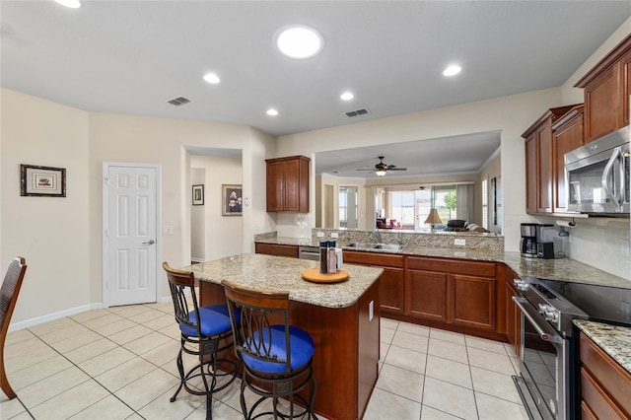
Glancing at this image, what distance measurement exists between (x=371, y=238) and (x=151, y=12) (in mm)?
3475

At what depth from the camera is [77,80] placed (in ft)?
8.79

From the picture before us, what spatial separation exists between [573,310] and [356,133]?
3294mm

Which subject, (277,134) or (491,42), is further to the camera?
(277,134)

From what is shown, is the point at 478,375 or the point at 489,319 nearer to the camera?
the point at 478,375

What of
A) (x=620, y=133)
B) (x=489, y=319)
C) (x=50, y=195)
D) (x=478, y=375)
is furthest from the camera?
(x=50, y=195)

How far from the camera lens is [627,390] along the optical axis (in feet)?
3.01

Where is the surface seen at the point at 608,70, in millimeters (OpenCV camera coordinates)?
(1745, -830, 1498)

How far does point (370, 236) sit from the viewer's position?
12.9 ft

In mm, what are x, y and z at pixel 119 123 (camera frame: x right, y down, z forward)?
(-2844, -1254, 3660)

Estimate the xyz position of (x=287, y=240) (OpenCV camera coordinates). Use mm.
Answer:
(-481, 514, 4309)

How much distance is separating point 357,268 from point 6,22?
3.24 metres

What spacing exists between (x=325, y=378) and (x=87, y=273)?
3.79m

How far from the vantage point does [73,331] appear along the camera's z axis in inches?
115

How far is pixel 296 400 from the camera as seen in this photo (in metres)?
1.77

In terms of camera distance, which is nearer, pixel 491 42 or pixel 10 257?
pixel 491 42

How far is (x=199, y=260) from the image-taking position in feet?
19.6

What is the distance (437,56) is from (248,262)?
8.39 ft

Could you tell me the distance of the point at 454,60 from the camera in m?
2.28

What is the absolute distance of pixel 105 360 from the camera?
7.73ft

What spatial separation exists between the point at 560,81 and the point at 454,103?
985 millimetres

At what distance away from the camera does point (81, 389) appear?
1.97 meters

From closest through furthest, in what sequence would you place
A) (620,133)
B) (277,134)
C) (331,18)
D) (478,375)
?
1. (620,133)
2. (331,18)
3. (478,375)
4. (277,134)
